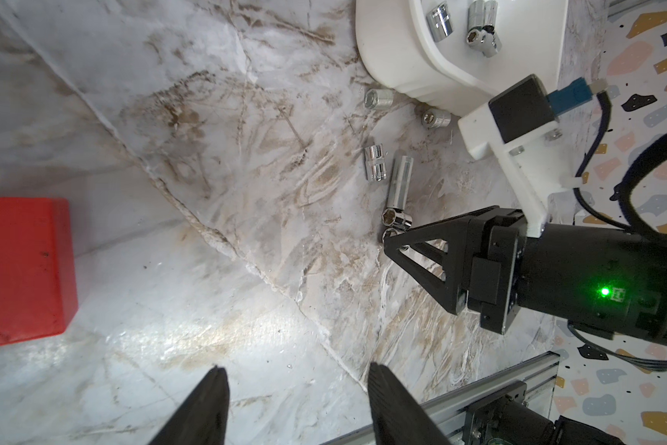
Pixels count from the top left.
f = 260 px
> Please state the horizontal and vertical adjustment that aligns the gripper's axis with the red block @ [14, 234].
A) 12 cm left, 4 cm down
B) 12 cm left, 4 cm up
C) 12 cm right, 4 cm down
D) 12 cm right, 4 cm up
B
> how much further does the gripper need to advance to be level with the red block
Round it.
3 cm
